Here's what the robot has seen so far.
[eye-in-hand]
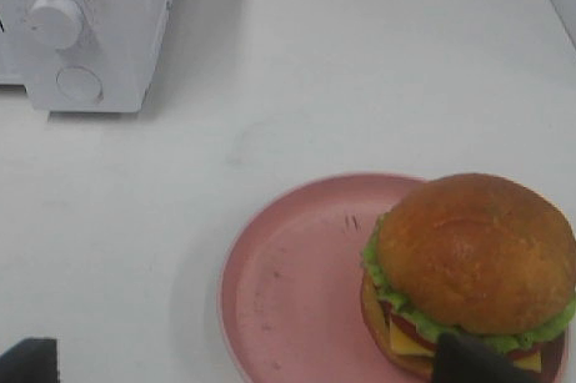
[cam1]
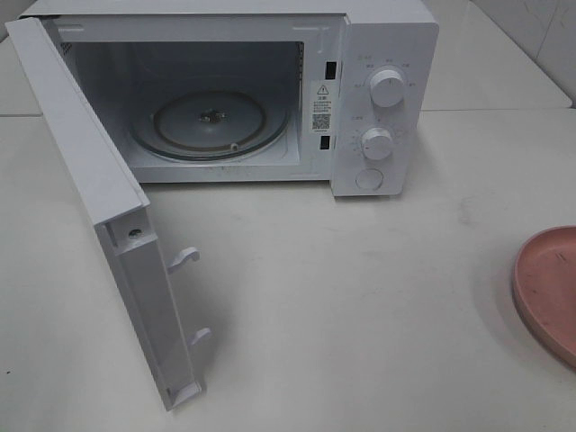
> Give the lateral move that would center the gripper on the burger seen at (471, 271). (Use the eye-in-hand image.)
right 11.7 cm
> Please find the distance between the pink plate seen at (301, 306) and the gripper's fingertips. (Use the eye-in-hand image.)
29.0 cm
